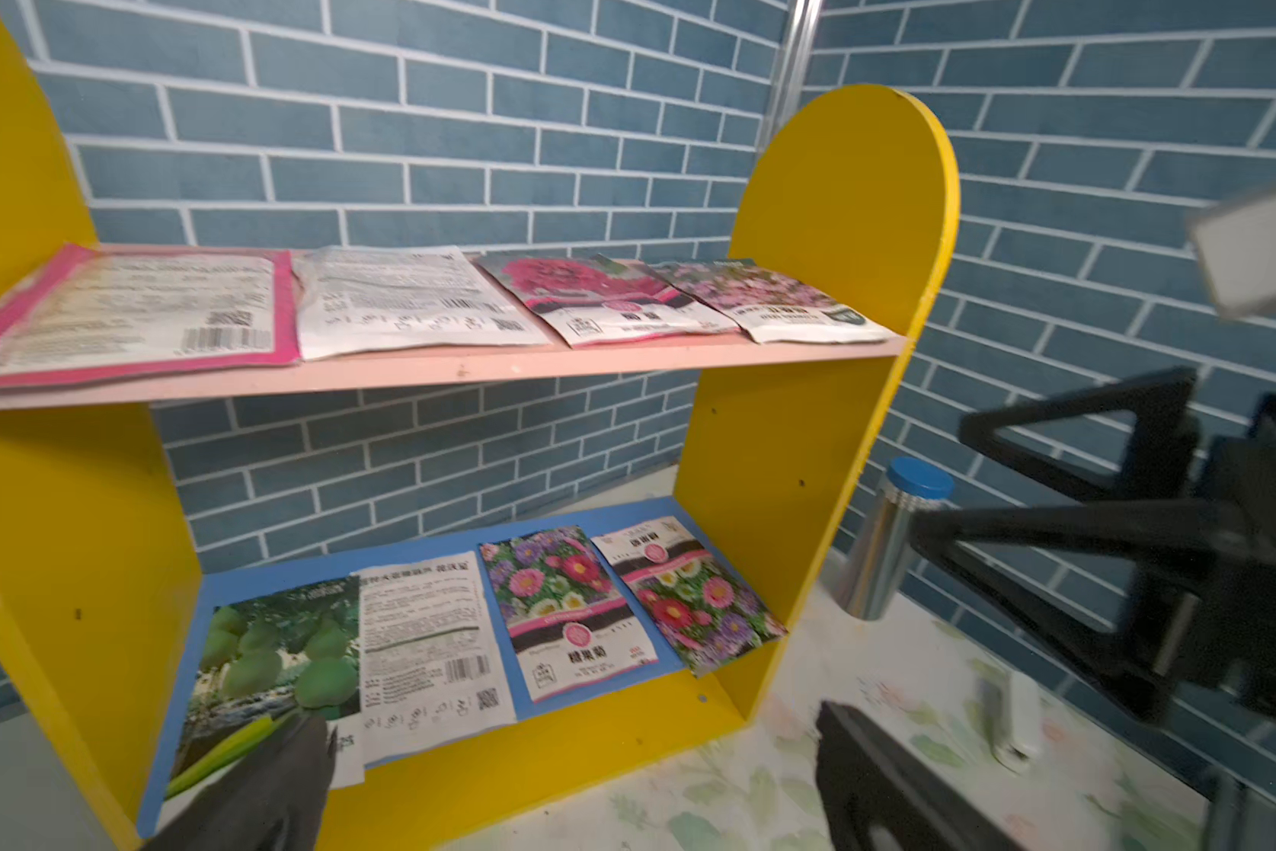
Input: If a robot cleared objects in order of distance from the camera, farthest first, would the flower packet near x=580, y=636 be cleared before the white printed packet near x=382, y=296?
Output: yes
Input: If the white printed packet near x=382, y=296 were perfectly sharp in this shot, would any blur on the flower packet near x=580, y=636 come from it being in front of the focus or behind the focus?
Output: behind the focus
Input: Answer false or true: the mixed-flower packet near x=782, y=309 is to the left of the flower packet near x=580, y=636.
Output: false
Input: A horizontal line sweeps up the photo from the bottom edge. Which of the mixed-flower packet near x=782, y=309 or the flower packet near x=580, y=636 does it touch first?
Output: the flower packet
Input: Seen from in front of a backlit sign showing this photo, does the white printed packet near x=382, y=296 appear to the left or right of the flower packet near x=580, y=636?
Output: left
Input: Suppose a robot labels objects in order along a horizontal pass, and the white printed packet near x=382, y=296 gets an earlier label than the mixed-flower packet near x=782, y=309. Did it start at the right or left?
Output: left
